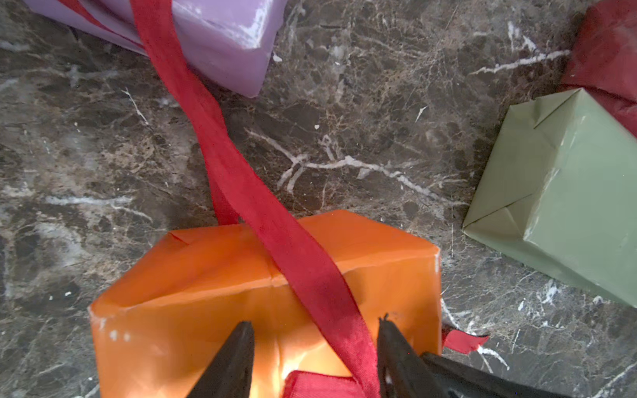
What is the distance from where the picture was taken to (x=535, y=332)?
0.314 m

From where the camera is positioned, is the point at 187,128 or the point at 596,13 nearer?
the point at 187,128

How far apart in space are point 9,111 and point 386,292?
0.774ft

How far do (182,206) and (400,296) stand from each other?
155 millimetres

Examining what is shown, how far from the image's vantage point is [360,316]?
105mm

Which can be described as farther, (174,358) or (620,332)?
(620,332)

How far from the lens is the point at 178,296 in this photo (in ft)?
0.303

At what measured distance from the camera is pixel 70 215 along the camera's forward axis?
16.7 centimetres

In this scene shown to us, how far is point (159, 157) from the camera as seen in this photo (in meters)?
0.179

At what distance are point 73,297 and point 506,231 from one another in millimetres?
325

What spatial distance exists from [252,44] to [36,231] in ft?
0.578

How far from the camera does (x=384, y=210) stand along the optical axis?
23.8cm

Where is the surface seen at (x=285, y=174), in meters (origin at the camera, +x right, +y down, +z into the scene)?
(-0.026, -0.019, 0.207)

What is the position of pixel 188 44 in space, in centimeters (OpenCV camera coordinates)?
(-6.7, -7.5, 13.0)

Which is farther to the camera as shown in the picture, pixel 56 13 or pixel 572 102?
pixel 572 102

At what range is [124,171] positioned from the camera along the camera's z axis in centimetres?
17.3

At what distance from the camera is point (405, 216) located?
0.803 feet
